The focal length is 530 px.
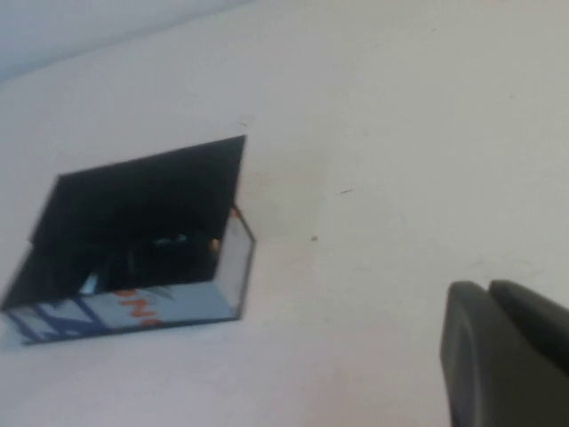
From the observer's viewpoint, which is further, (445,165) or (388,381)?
(445,165)

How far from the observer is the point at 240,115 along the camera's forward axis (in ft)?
1.648

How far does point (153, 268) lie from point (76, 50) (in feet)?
1.811

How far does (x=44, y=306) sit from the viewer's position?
34.6 cm

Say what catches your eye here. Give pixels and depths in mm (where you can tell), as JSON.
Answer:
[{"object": "glasses", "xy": [169, 253]}, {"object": "case", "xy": [133, 234], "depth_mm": 358}]

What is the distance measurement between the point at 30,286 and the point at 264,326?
16.8 centimetres

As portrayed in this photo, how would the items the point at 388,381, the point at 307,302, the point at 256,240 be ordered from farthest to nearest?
the point at 256,240 → the point at 307,302 → the point at 388,381

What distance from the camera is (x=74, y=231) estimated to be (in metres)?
0.380

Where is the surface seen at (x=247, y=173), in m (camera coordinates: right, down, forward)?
(-0.024, -0.038, 0.431)

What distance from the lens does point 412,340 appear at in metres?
0.274

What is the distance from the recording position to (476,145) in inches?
14.47

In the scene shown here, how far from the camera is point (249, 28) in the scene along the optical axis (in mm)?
646

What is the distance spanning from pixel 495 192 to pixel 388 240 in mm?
71

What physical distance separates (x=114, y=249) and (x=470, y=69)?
31.0 cm

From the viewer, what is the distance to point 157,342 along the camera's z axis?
1.101ft

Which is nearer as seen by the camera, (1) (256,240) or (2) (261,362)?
(2) (261,362)

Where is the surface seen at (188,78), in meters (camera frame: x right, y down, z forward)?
(-0.098, -0.157, 0.597)

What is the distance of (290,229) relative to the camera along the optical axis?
0.366 metres
